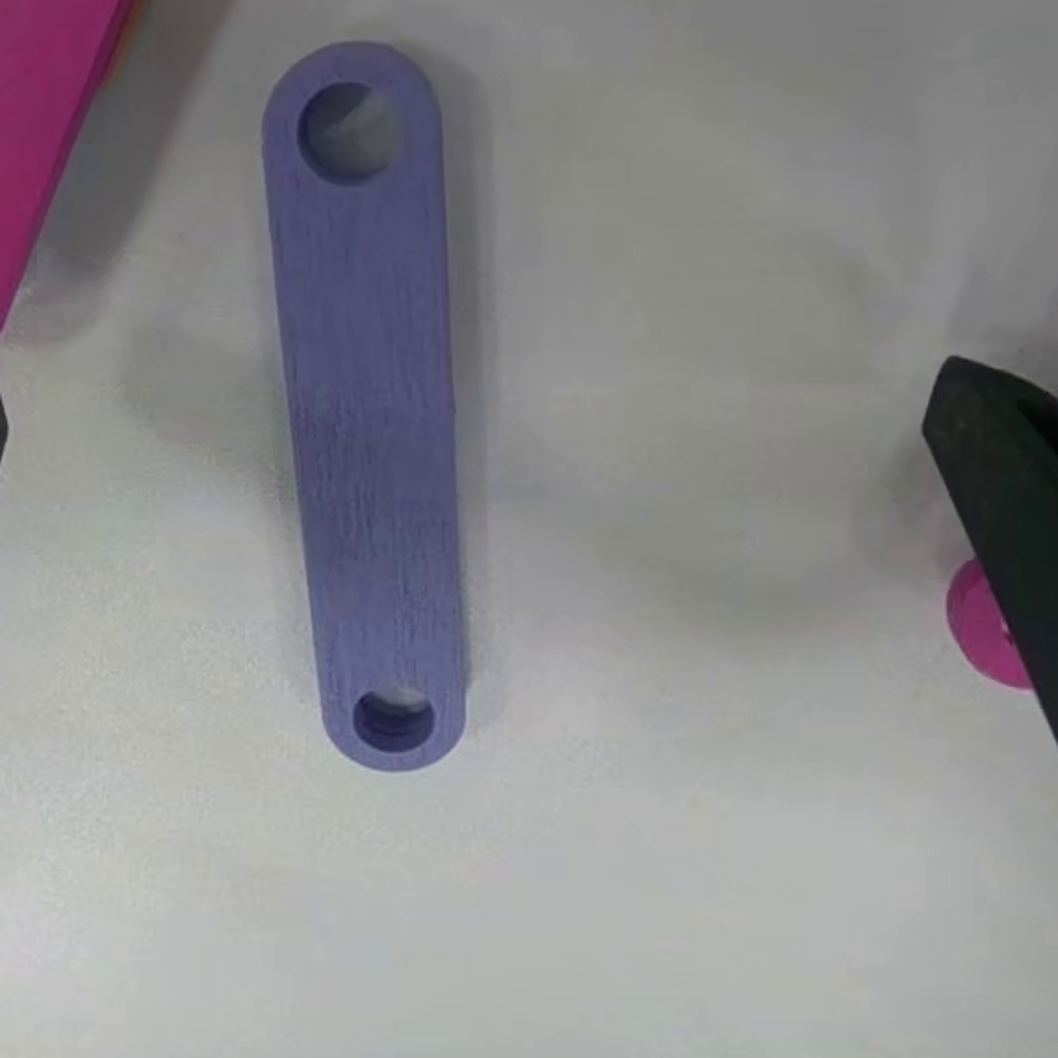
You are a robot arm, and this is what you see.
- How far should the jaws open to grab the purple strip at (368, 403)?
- 19mm
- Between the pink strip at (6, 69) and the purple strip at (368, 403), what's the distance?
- 50mm
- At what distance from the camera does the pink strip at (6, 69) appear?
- 114mm
